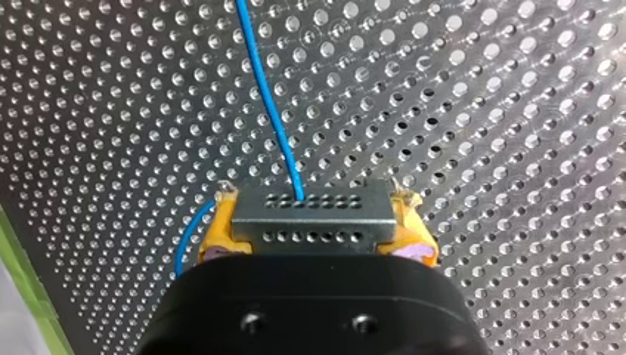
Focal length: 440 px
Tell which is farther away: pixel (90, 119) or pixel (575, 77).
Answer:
From the camera's viewpoint, the farther of pixel (90, 119) and pixel (575, 77) is pixel (90, 119).
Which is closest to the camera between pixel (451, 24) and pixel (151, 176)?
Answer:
In the depth comparison of pixel (451, 24) and pixel (151, 176), the closer one is pixel (451, 24).
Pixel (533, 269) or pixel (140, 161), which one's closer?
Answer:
Out of pixel (140, 161) and pixel (533, 269), closest to the camera is pixel (533, 269).
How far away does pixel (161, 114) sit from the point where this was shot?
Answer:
The camera is separated from pixel (161, 114) by 35.7 centimetres.
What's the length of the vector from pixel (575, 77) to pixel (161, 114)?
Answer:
The actual distance between pixel (575, 77) and pixel (161, 114) is close to 29.2 centimetres.
